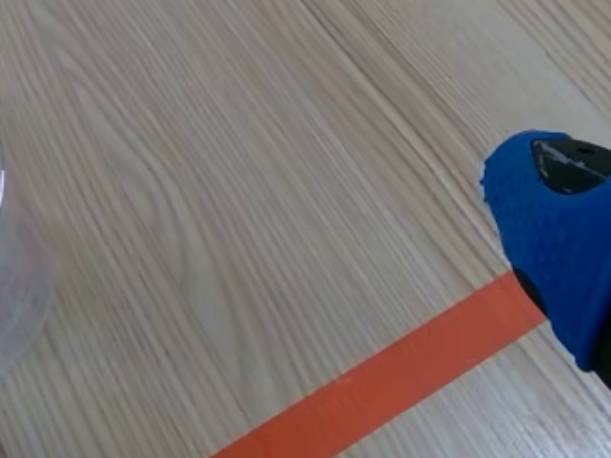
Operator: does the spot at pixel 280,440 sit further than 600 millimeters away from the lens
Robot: no
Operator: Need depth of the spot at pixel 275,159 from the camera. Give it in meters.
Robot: roughly 0.29 meters
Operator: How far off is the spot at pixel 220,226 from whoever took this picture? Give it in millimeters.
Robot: roughly 278 millimeters
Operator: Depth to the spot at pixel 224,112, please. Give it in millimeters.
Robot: roughly 295 millimeters
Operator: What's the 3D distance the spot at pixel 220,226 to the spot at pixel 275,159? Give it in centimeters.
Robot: roughly 3 centimeters
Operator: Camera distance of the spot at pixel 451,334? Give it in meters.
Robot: roughly 0.26 meters
